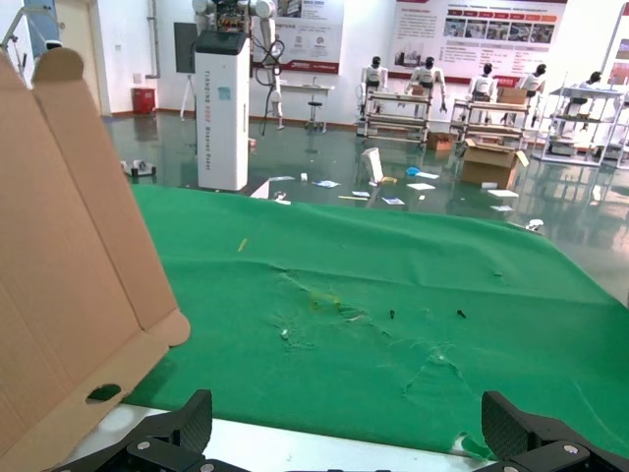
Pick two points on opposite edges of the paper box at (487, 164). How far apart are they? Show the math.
Physical size ≈ 51.5 cm
Edge pixels: (464, 160), (516, 170)
Size in pixels = √((516 - 464)² + (170 - 160)²) = 53 px
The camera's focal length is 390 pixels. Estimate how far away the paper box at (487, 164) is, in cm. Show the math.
Depth = focal length × physical size / size in pixels = 390 × 51.5 / 53 = 379.0 cm
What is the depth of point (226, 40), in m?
2.244
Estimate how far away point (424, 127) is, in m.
5.798
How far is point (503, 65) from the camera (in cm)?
533.3
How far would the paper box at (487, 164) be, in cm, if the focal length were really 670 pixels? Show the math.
Depth = focal length × physical size / size in pixels = 670 × 51.5 / 53 = 651.0 cm
